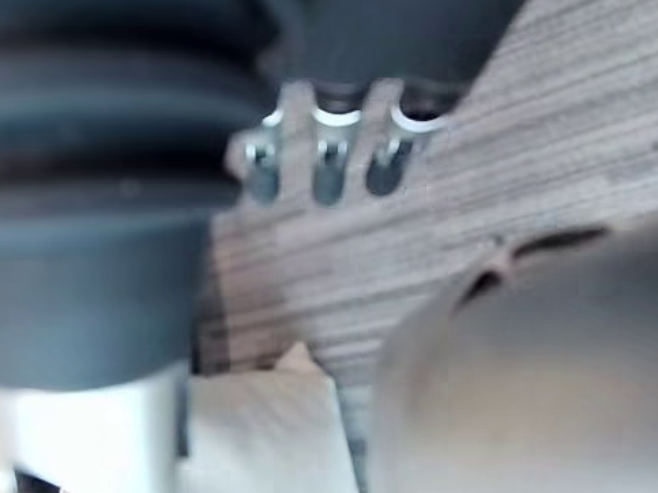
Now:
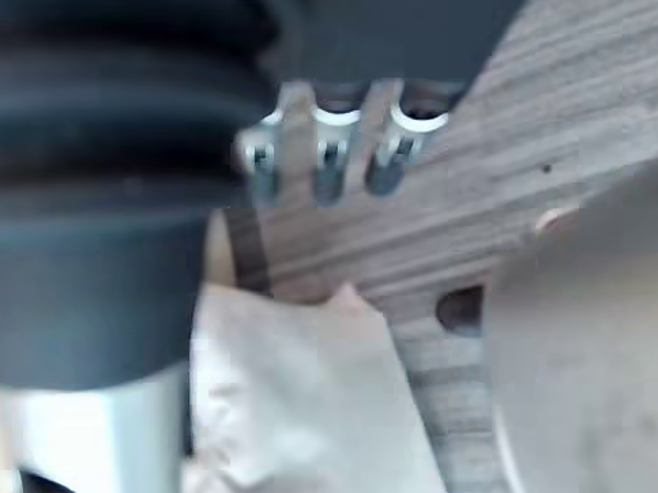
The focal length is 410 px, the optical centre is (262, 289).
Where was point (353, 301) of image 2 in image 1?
[304, 360]
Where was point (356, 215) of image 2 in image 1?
[310, 272]
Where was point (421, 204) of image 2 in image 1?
[373, 267]
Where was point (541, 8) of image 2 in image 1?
[504, 65]
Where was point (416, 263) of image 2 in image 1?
[365, 327]
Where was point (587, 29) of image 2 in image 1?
[550, 90]
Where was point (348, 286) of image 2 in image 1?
[300, 344]
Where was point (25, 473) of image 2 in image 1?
on the gripper
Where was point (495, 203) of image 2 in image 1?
[444, 272]
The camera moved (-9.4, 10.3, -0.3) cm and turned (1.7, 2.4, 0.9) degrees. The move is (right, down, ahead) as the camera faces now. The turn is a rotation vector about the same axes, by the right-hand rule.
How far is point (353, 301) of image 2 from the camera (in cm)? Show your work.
In image 1: (304, 360)
Lens distortion: small
Without the rotation = (304, 360) rotated by (-1.7, -2.4, -0.9) degrees = (288, 372)
Disparity in y = 372 - 301 = 71 px
Pixels from centre = 372 - 289 = 83 px
Depth = (focal length · move down - pixels from centre · move ahead) / disparity = (410 · 10.3 - 83 · (-0.3)) / 71 = (4223 - (-24.9)) / 71 = 4247.9 / 71 = 59.8 cm
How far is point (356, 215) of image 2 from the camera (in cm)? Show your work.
In image 1: (310, 272)
Lens distortion: small
Without the rotation = (310, 272) rotated by (-1.7, -2.4, -0.9) degrees = (292, 284)
Disparity in y = 284 - 215 = 69 px
Pixels from centre = 284 - 289 = -5 px
Depth = (focal length · move down - pixels from centre · move ahead) / disparity = (410 · 10.3 - (-5) · (-0.3)) / 69 = (4223 - 1.5) / 69 = 4221.5 / 69 = 61.2 cm
